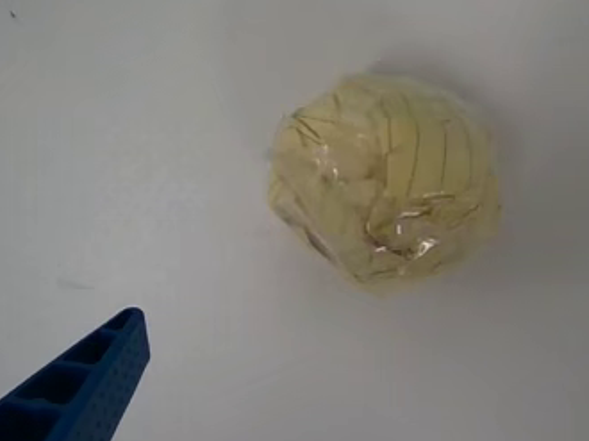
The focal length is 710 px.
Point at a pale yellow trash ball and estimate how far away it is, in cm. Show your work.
Location: (377, 179)
Endpoints: (322, 96), (454, 263)
Size in pixels = √((454 − 322)² + (263 − 96)²) = 213 px
Physical size ≈ 6.1 cm
Depth = focal length × physical size / size in pixels = 710 × 6.1 / 213 = 20.3 cm
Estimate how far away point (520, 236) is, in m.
0.24
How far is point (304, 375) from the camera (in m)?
0.24
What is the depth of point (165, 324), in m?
0.24
